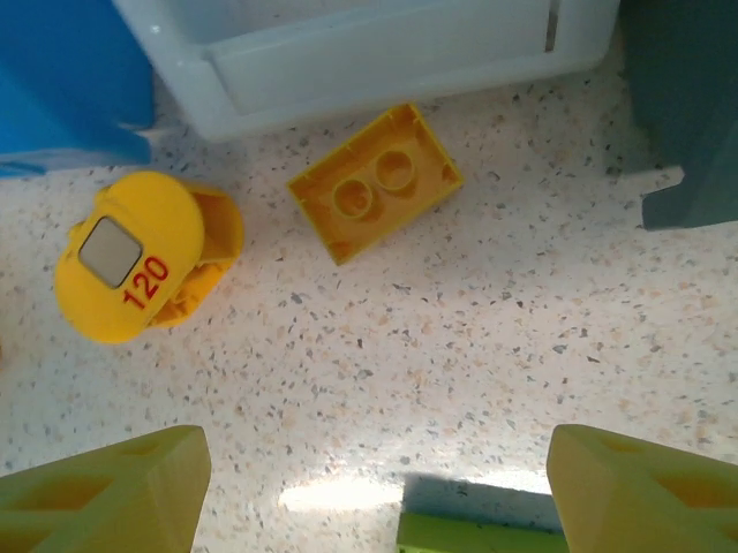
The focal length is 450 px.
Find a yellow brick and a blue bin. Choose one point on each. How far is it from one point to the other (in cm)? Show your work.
Yellow brick: pixel (375, 182), depth ~ 14.5 cm
Blue bin: pixel (58, 81), depth ~ 11.6 cm
Difference across the image ~ 8.5 cm
Depth difference = 14.5 - 11.6 = 2.9 cm
Total distance = sqrt(difference across the image**2 + depth difference**2) = sqrt(8.5**2 + 2.9**2) = 9.0 cm
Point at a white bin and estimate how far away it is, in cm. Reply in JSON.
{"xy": [381, 58], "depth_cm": 12.4}
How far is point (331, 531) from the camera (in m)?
0.18
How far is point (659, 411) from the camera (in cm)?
15.6
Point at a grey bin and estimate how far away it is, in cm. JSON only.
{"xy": [692, 115], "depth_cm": 10.6}
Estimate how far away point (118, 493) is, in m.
0.06
